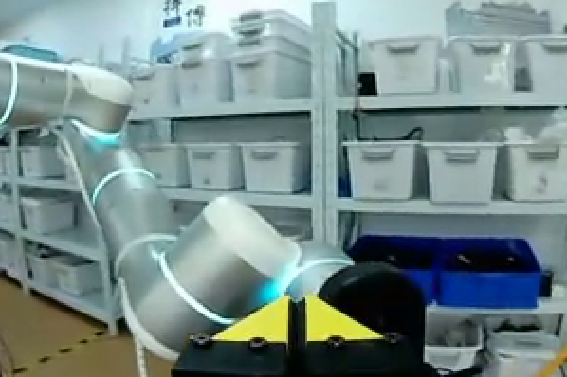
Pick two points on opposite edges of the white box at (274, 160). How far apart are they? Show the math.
Actual span ~ 22.6 cm
Opposite edges: (274, 143), (274, 192)
Span in the image = 192 - 143 = 49 px
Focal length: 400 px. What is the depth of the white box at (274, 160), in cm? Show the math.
Depth = focal length * actual span / span in the image = 400 * 22.6 / 49 = 184.5 cm
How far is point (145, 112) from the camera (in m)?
2.038
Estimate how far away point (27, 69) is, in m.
0.444
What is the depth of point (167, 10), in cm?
264.5
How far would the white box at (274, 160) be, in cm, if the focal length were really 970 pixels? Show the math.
Depth = focal length * actual span / span in the image = 970 * 22.6 / 49 = 447.4 cm
